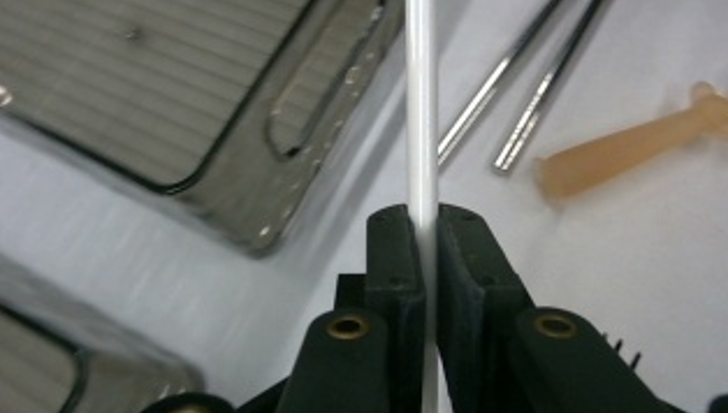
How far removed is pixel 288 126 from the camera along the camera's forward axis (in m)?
0.180

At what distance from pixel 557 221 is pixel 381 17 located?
11.2 centimetres

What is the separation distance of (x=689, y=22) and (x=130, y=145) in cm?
26.6

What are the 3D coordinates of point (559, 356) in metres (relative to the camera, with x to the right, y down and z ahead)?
(0.025, 0.019, 0.062)

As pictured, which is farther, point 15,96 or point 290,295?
point 15,96

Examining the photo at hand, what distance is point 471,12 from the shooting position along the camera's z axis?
0.800ft

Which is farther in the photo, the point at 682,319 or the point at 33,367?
the point at 682,319

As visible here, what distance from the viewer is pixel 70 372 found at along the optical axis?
0.142 metres

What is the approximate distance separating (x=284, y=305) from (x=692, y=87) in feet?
0.648

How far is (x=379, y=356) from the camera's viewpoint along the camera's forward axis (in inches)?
2.54

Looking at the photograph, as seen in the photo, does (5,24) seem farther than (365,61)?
Yes

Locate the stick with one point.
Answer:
(420, 73)

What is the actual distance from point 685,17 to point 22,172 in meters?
0.322

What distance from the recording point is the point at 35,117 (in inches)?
10.02

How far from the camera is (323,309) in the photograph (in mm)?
202

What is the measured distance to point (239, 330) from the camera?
0.204 m

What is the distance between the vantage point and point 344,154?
0.226m

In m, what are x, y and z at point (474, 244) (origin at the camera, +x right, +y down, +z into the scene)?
(0.019, 0.007, 0.086)
